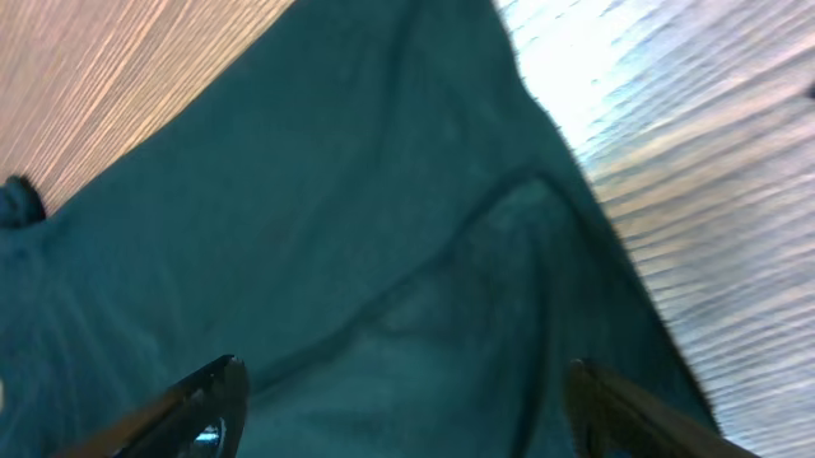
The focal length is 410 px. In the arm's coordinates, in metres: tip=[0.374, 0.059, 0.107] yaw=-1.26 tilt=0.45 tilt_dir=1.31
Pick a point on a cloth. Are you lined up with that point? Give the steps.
Cloth: pixel (349, 233)
Spot straight below the gripper: (495, 258)
Offset right in the image: about -0.081 m
Offset up in the image: about 0.005 m
Image right, in the arm's axes = (cos(yaw), sin(yaw)) = (cos(-1.26), sin(-1.26)) = (0.306, -0.952)
Image up, in the arm's axes = (-sin(yaw), cos(yaw)) = (0.952, 0.306)
Move = offset right * image right + offset up * image up = -0.081 * (0.306, -0.952) + 0.005 * (0.952, 0.306) = (-0.020, 0.079) m
New position = tip + move = (0.374, 0.059) + (-0.020, 0.079) = (0.354, 0.138) m
Length of the move = sqrt((-0.020)^2 + 0.079^2) = 0.081 m
Lined up (within 0.02 m)? 0.081 >= 0.02, so no
